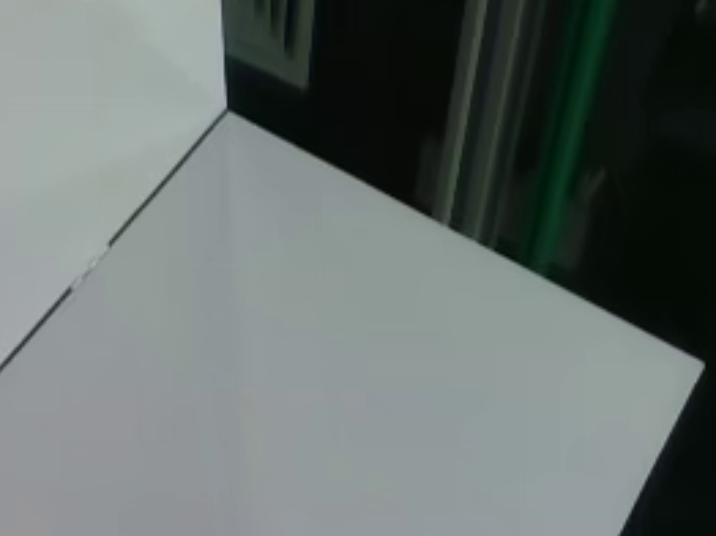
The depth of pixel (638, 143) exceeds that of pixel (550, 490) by 6.5 ft.
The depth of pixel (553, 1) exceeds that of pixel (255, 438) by 5.4 ft.
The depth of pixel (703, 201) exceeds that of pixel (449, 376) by 6.4 ft.
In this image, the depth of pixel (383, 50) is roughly 10.1 ft.
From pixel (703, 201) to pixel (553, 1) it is 1.9 ft.
